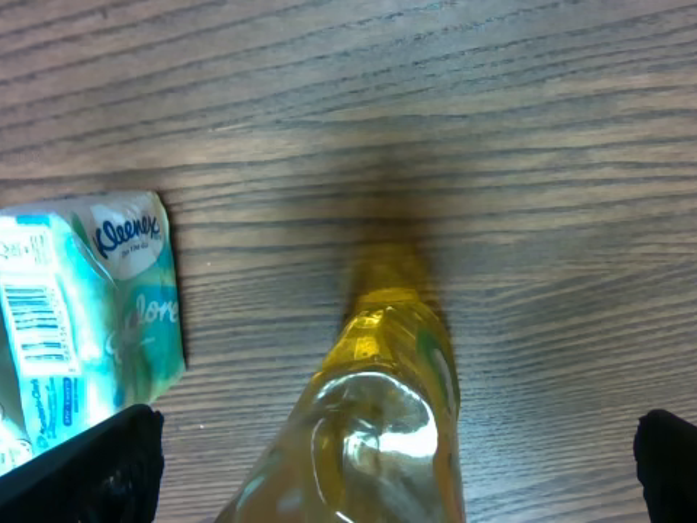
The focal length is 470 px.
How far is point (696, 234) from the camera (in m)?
0.18
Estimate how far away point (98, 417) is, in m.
0.14
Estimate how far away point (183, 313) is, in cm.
18.3
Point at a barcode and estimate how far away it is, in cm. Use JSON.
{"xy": [39, 321], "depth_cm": 13.0}
